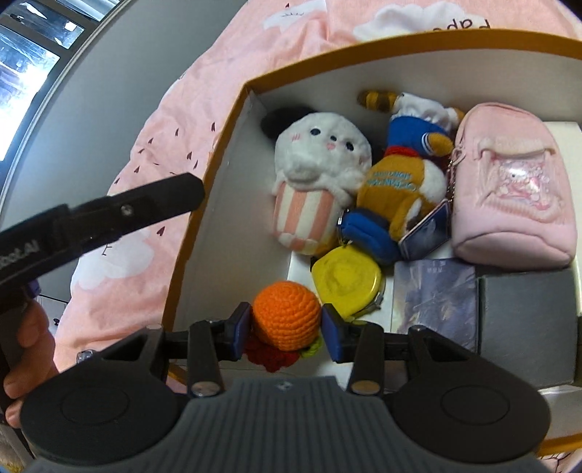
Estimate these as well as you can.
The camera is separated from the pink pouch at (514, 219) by 0.109 meters.
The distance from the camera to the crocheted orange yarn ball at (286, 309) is 0.117 meters.
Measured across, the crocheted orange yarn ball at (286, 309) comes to 0.030 meters.
